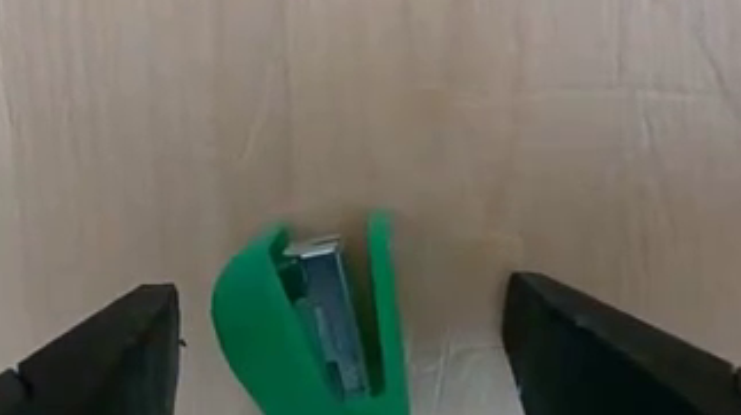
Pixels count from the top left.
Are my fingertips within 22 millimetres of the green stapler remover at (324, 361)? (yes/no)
Yes
